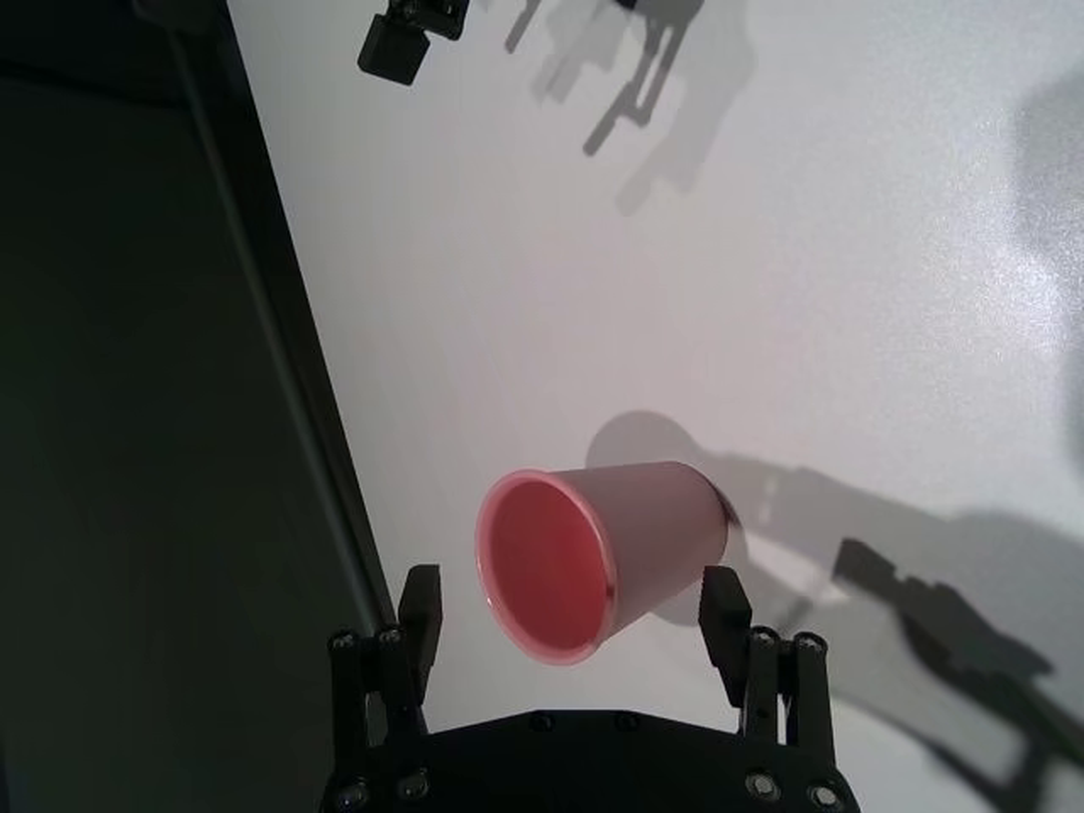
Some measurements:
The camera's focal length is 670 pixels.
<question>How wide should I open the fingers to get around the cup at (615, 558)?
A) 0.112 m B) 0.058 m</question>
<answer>B)</answer>
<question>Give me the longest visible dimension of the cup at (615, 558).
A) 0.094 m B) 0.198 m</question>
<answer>A)</answer>
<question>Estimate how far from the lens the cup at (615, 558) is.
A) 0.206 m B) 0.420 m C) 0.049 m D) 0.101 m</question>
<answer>A)</answer>
